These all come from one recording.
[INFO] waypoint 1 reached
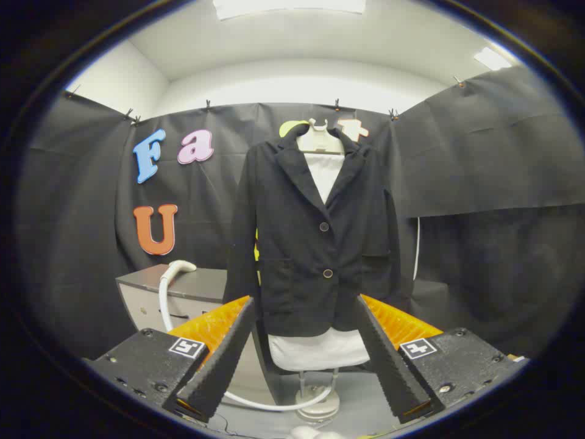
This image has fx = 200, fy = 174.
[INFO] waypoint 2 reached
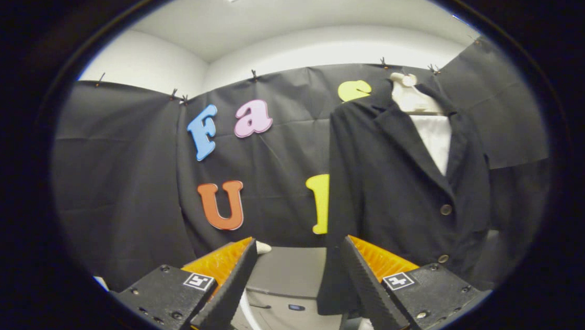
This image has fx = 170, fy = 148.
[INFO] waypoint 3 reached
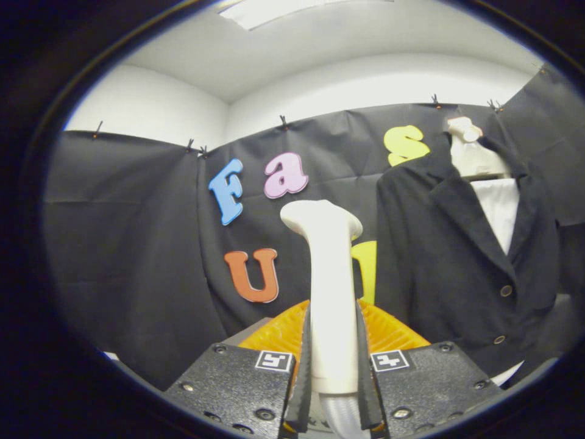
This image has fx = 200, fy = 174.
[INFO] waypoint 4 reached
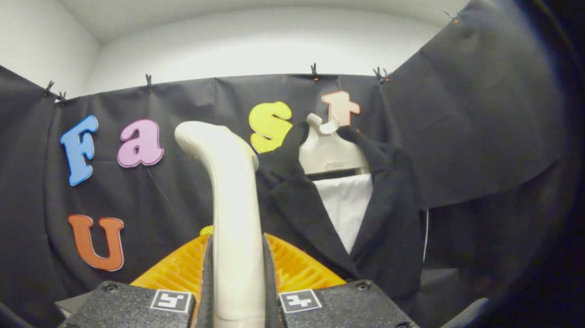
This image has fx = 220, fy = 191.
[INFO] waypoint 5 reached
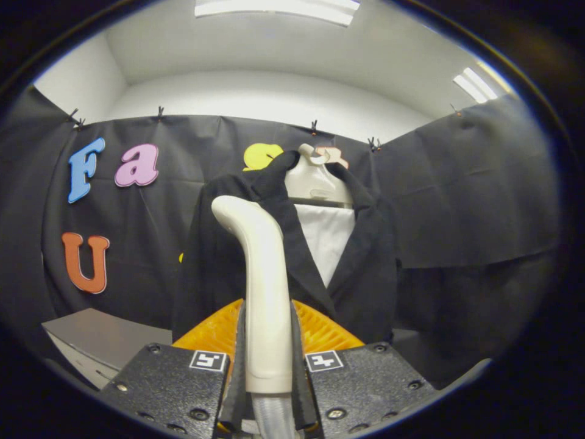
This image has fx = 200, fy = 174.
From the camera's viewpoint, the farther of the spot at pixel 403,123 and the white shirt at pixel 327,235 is the spot at pixel 403,123.
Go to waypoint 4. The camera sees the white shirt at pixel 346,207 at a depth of 14.4 in.
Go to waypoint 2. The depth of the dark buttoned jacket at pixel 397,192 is 9.6 in.
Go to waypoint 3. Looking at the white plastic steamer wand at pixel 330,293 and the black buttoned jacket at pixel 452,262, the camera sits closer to the white plastic steamer wand.
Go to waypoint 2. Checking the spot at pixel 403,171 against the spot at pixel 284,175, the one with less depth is the spot at pixel 403,171.
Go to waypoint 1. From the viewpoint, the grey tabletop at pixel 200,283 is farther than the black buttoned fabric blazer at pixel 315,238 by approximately 4.1 in.
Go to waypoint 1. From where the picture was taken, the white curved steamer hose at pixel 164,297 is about 16.8 in away.
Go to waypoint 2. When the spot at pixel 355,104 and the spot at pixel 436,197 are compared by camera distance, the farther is the spot at pixel 355,104.
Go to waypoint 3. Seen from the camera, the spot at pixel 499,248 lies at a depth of 6.4 in.
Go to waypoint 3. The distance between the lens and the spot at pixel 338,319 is 3.9 in.
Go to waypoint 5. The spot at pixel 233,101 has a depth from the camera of 34.3 in.
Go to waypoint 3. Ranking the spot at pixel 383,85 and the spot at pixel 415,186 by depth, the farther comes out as the spot at pixel 383,85.
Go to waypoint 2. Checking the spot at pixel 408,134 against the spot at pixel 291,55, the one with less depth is the spot at pixel 408,134.
